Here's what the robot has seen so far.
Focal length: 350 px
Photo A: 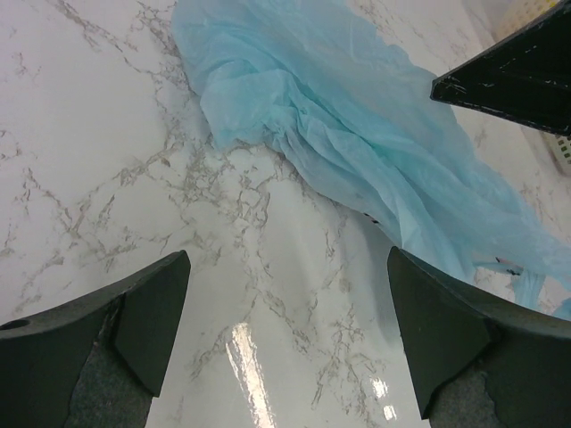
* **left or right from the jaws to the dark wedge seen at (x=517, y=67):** right
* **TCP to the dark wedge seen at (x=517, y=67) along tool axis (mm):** 107
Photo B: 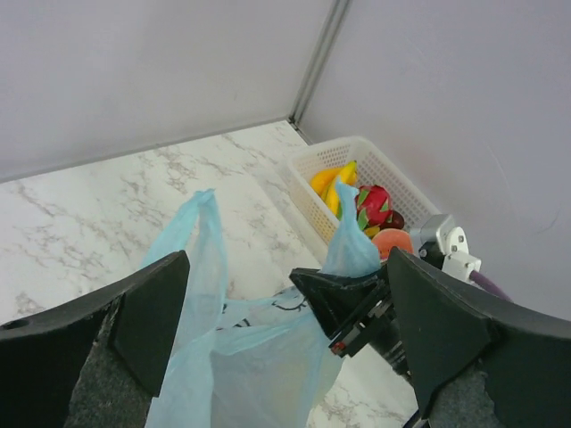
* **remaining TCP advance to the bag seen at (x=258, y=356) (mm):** 44
